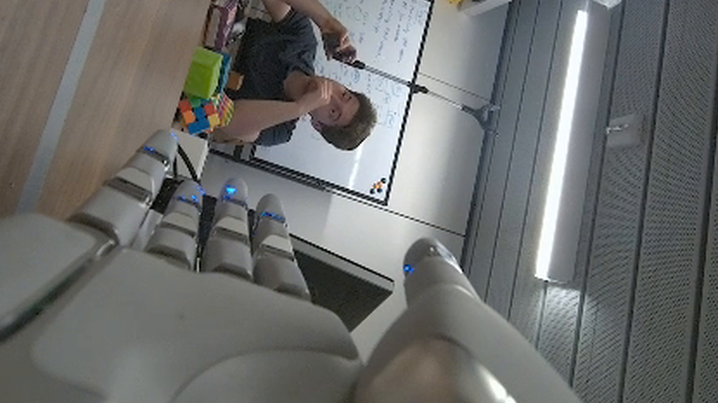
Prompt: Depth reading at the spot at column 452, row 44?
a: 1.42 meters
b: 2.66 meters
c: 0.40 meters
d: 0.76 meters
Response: b

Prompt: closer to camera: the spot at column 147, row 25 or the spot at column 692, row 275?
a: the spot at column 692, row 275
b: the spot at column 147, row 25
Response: b

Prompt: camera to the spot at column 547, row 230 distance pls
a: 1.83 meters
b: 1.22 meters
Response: a

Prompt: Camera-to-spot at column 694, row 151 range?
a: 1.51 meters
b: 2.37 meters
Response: a

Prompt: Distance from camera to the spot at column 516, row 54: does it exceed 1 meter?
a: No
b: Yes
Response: b

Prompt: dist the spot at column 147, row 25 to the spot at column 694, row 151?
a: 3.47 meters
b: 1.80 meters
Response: b

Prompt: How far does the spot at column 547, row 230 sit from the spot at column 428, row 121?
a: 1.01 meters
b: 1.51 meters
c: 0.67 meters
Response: a

